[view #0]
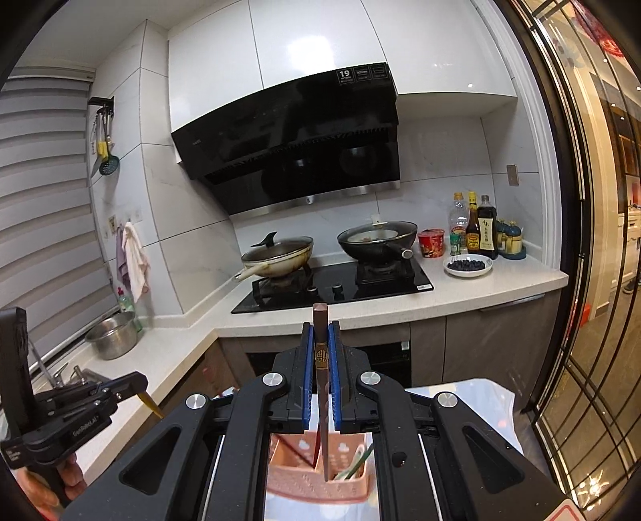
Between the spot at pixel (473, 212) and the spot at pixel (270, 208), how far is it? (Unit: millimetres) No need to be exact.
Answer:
968 millimeters
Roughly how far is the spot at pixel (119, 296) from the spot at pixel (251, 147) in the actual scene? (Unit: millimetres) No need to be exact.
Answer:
881 millimeters
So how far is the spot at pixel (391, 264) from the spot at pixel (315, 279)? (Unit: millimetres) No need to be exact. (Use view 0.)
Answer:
339 millimeters
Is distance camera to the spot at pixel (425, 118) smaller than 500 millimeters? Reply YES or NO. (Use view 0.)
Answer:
NO
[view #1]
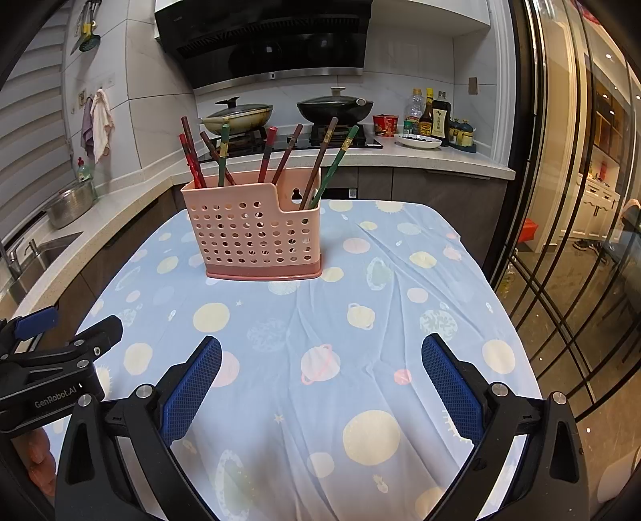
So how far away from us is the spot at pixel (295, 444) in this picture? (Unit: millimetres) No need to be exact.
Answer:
179 millimeters
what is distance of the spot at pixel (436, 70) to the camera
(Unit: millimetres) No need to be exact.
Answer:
911 millimeters
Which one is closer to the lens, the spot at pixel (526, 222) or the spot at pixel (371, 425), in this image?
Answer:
the spot at pixel (371, 425)
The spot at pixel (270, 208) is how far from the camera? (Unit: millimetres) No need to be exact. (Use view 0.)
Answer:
1214 millimeters
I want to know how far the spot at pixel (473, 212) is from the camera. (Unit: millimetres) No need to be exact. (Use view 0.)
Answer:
923 millimeters
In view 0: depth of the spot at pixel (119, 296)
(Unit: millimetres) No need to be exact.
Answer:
852 millimeters
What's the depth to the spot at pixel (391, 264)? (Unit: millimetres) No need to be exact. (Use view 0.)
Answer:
955 millimeters
